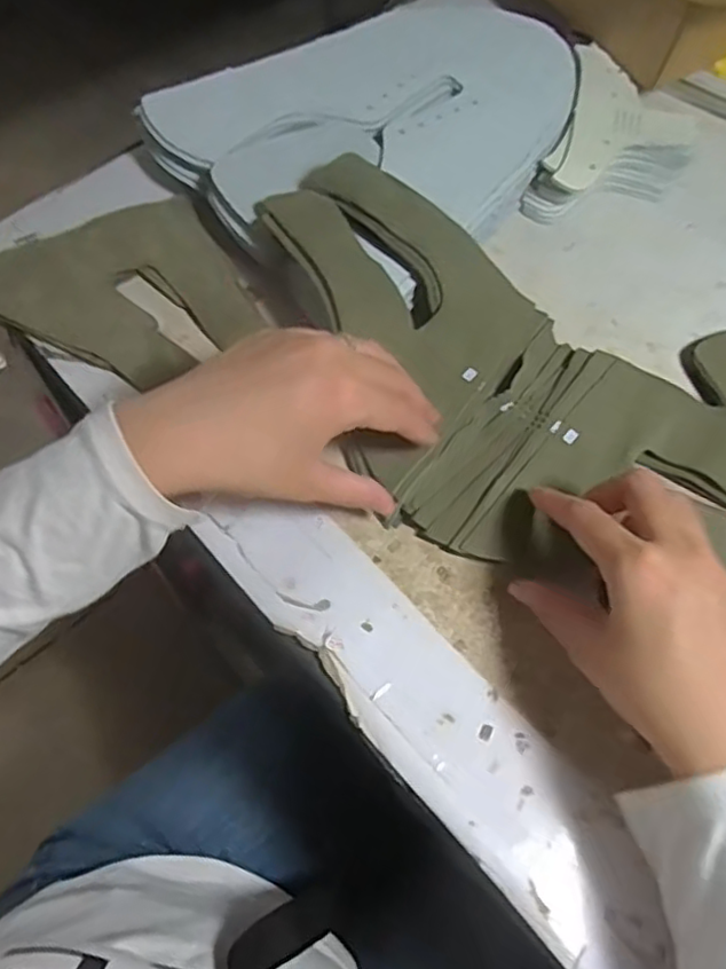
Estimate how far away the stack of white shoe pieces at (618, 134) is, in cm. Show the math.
Opposite edges: (598, 46), (535, 222)
True size ≈ 12.4 cm
Size in pixels = √((598 − 535)² + (222 − 46)²) = 187 px
Focal length ≈ 730 px
Distance = focal length × true size / size in pixels = 730 × 12.4 / 187 = 48.4 cm
